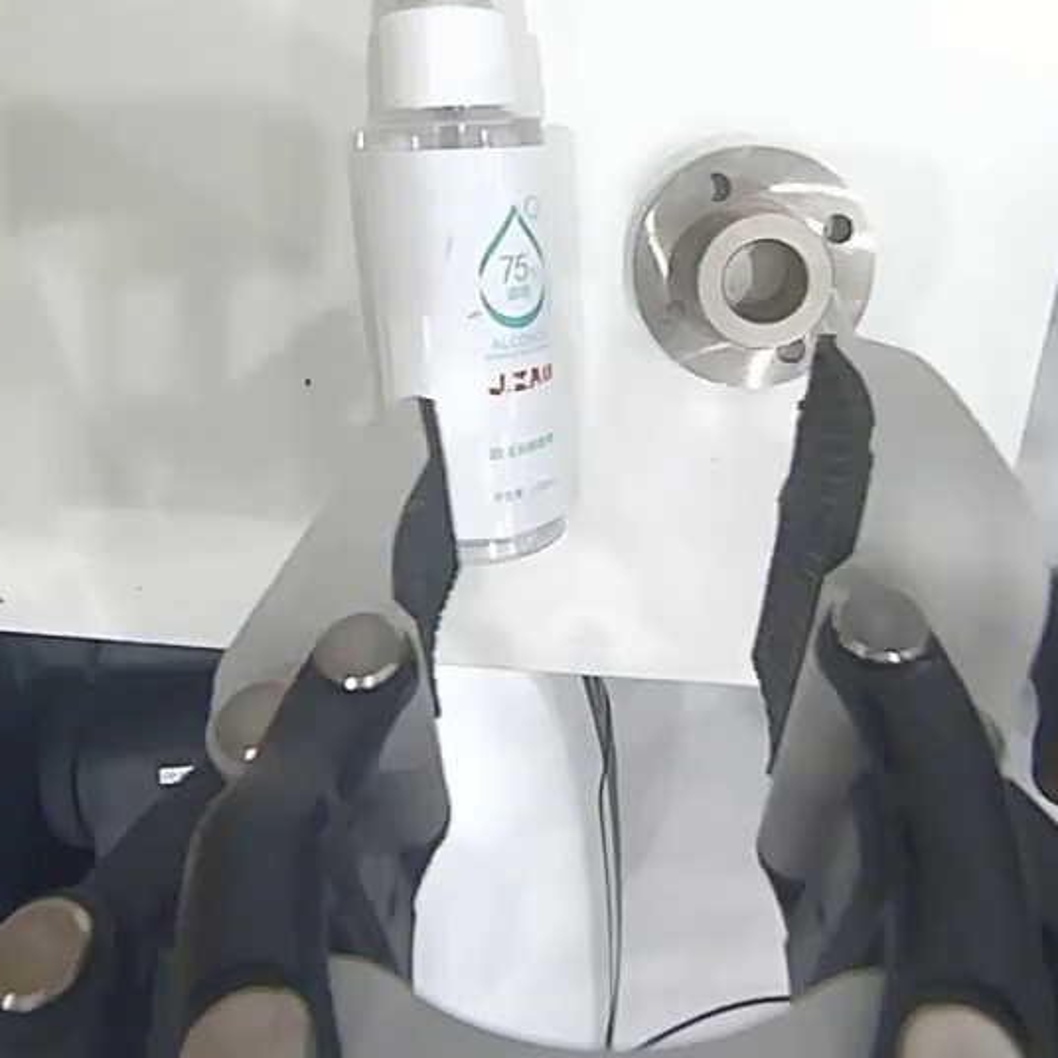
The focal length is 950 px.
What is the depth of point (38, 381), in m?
0.236
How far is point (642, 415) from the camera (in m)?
0.238
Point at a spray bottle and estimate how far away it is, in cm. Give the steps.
Position in the image: (466, 229)
Endpoints: (358, 222), (569, 211)
Apparent size = sqrt((569 - 358)**2 + (222 - 211)**2) = 211 px
Real size ~ 4.4 cm
Depth = focal length * real size / apparent size = 950 * 4.4 / 211 = 19.8 cm
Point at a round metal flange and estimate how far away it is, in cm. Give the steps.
Position in the image: (755, 251)
Endpoints: (665, 349), (836, 177)
Apparent size = sqrt((836 - 665)**2 + (349 - 177)**2) = 243 px
Real size ~ 5.6 cm
Depth = focal length * real size / apparent size = 950 * 5.6 / 243 = 21.9 cm
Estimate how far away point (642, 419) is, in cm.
23.8
